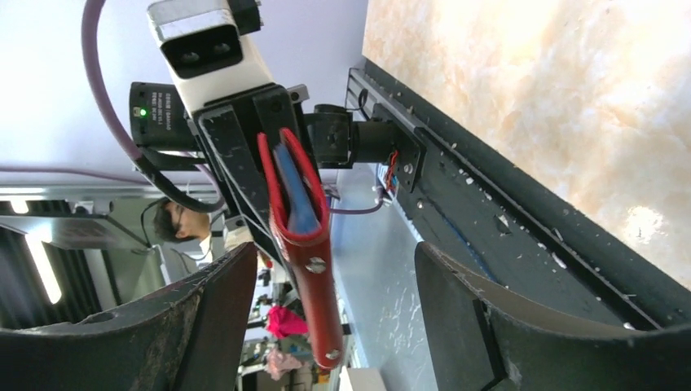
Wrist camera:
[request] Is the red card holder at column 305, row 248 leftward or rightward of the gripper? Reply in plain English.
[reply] For the red card holder, it's left.
